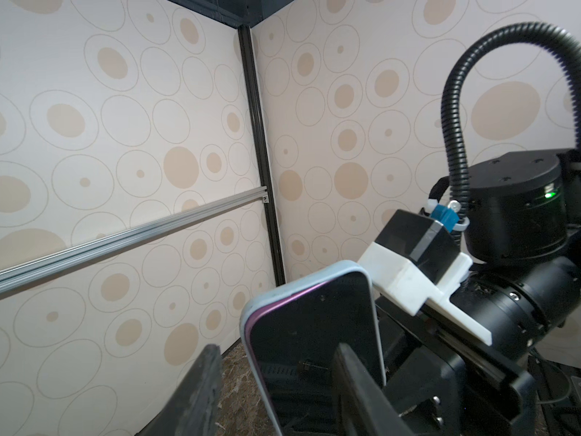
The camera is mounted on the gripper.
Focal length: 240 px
Q1. fingertips—the phone case seen at <326, 272> distance, in cm?
A1. 5.1

